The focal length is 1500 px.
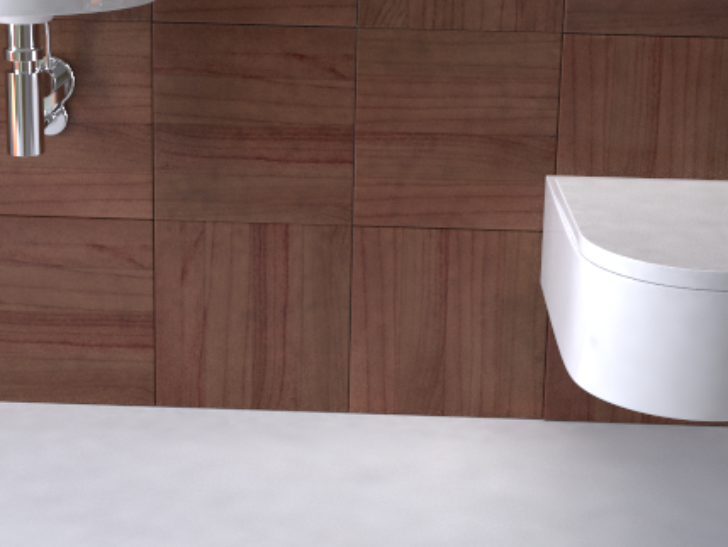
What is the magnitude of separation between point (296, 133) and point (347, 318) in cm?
31

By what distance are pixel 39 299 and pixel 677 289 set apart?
1087 millimetres

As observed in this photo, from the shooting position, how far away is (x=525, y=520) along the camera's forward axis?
2.15 m

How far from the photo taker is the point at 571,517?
7.10ft

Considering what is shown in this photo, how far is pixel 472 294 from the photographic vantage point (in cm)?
242

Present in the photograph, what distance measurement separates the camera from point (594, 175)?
2345 mm

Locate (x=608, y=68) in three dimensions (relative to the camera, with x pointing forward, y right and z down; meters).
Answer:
(2.29, 0.38, -0.31)

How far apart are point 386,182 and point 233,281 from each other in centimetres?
29

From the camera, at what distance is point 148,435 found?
2389mm

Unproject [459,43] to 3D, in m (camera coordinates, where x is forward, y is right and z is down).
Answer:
(2.29, 0.15, -0.35)

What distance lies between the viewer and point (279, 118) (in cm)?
234

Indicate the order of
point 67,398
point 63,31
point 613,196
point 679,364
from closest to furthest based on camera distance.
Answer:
point 679,364
point 613,196
point 63,31
point 67,398

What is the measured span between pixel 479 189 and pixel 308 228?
0.28m

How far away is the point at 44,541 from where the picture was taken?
2063mm

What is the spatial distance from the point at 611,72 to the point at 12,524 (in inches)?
43.1

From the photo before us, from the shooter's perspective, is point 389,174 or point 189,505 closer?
point 189,505

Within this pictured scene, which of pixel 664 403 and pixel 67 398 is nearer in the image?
pixel 664 403

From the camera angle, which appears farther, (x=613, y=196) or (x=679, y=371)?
(x=613, y=196)

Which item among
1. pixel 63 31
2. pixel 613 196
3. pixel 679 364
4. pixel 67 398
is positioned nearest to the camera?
pixel 679 364

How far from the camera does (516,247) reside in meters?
2.39

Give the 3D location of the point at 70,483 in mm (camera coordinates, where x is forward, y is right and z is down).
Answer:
(2226, -427, 302)

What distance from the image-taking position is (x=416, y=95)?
2.32m

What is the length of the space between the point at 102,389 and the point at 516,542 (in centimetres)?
77
